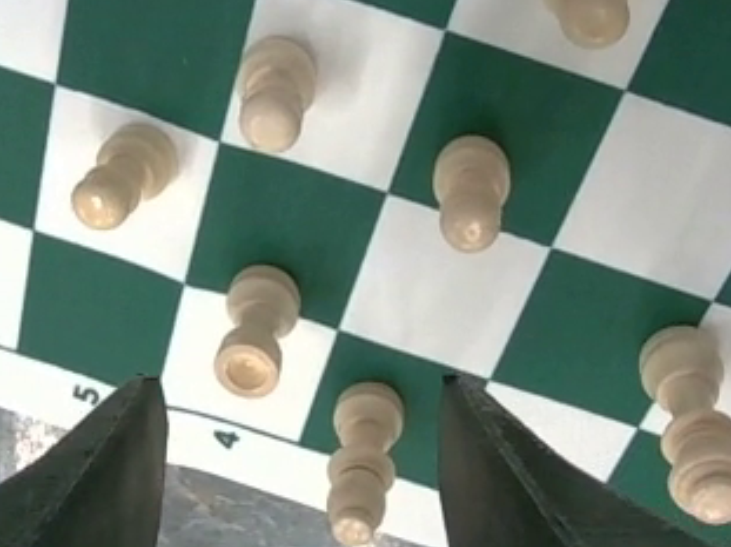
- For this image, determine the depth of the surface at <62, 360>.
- 24.9 cm
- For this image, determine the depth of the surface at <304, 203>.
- 22.0 cm
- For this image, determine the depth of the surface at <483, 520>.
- 10.7 cm
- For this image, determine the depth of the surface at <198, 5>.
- 20.0 cm
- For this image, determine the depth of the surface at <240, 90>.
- 20.5 cm
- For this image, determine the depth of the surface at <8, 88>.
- 21.3 cm
